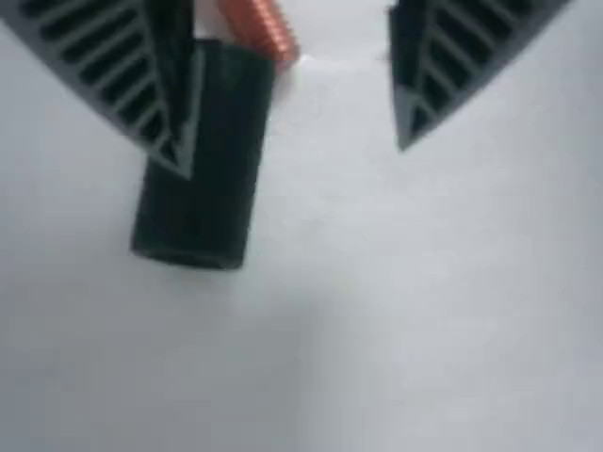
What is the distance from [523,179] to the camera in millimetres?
132

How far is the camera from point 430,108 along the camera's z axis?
0.08 m

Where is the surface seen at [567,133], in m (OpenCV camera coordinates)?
(0.076, -0.028, 0.127)

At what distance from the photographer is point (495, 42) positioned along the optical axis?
62mm

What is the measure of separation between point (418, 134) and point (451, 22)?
0.082 feet

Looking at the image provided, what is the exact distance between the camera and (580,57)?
123 mm

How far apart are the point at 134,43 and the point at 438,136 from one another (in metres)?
0.10

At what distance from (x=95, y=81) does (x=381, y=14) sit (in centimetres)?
10.4

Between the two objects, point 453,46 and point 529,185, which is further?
point 529,185

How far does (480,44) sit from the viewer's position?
65 mm

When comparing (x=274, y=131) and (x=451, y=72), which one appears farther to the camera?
(x=274, y=131)

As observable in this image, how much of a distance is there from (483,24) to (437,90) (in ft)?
0.05

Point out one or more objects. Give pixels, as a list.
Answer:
- copper bolt [259, 23]
- black sleeve [199, 160]

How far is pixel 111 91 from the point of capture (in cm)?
7.0

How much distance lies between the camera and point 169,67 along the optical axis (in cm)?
7.3

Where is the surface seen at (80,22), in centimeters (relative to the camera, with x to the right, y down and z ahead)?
(-3.2, -2.8, 5.8)

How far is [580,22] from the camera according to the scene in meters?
0.12
